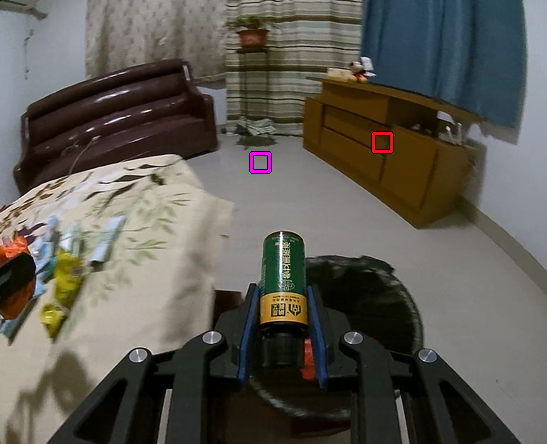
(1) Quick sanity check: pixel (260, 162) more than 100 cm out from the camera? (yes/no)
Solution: yes
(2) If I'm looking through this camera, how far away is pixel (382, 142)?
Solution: 127.6 cm
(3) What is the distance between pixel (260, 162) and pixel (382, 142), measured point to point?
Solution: 100.2 cm
